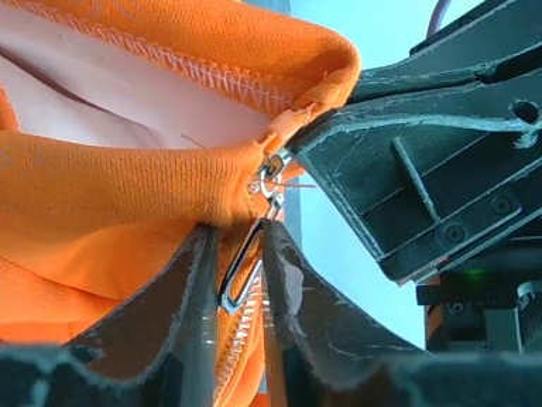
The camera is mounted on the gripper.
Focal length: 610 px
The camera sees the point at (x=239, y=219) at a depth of 14.0 cm.
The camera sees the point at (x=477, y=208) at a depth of 20.7 cm.
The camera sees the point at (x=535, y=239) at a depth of 30.4 cm.
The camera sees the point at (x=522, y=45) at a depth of 19.6 cm.
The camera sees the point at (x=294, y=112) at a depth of 13.8 cm.
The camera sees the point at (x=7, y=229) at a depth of 14.7 cm.
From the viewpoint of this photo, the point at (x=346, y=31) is 88.1 cm away.
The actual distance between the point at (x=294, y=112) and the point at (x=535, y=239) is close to 21.1 cm.
